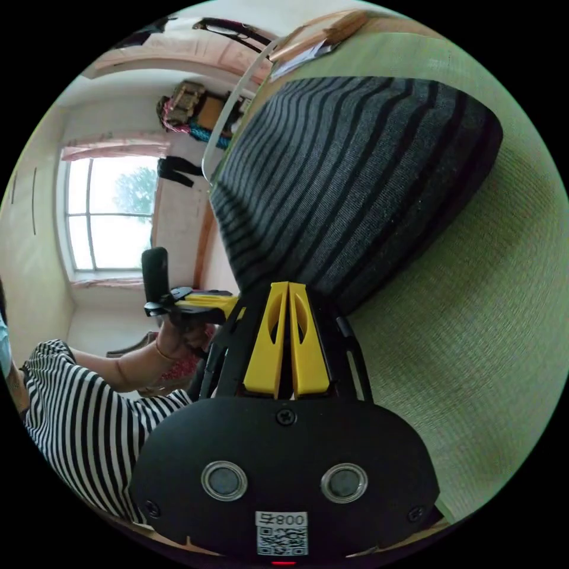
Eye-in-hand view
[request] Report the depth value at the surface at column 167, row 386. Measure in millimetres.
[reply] 568 millimetres
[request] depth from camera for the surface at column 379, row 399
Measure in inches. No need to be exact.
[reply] 5 inches
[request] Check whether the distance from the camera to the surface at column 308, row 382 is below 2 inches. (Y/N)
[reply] N
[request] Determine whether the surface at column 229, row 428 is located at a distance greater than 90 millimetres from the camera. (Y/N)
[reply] N
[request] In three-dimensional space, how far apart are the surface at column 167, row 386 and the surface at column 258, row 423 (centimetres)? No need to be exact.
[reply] 86 centimetres
